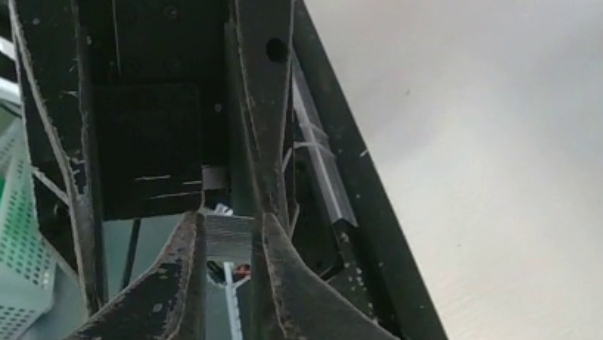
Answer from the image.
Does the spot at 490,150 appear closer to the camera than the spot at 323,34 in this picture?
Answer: yes
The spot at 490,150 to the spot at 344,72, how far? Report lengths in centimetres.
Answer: 18.6 cm
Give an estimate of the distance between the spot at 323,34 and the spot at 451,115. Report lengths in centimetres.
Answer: 20.6 cm
